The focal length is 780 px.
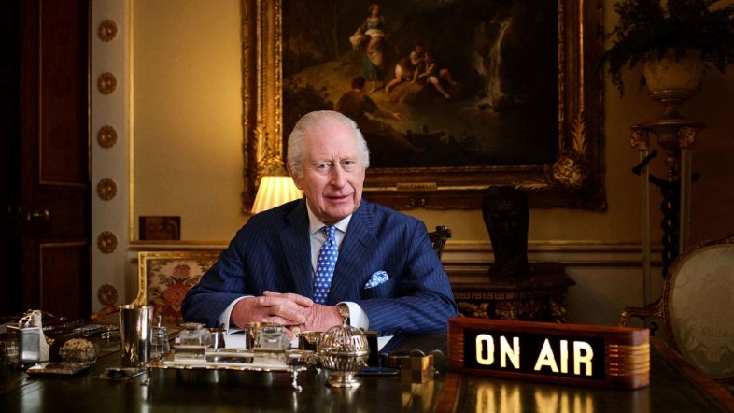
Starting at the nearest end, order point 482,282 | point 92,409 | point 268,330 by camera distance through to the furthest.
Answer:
point 92,409, point 268,330, point 482,282

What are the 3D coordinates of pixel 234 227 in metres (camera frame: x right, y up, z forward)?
(-0.98, -0.16, 5.77)

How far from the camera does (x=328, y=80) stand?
218 inches

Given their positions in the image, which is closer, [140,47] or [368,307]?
[368,307]

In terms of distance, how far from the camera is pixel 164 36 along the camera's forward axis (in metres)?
5.91

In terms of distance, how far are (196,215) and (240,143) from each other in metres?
0.64

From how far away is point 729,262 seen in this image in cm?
352

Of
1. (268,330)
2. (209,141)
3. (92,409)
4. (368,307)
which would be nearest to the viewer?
(92,409)

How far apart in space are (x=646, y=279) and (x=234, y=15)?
11.3 feet

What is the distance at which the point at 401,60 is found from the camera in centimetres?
540

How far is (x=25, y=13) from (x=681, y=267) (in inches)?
180

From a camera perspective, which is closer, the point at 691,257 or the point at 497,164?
the point at 691,257

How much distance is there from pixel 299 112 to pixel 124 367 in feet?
12.6

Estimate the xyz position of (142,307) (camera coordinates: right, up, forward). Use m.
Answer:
(-0.58, -0.26, 2.00)

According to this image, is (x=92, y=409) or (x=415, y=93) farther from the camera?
(x=415, y=93)

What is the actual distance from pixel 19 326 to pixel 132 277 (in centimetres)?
399

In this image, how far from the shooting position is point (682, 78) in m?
4.48

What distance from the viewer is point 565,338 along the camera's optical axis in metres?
1.78

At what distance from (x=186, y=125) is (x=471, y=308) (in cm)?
269

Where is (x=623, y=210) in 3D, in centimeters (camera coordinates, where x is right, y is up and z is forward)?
(168, -3, 513)

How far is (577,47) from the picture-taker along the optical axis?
5124 millimetres

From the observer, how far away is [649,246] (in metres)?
4.82

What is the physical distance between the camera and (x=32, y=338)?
2.07 m
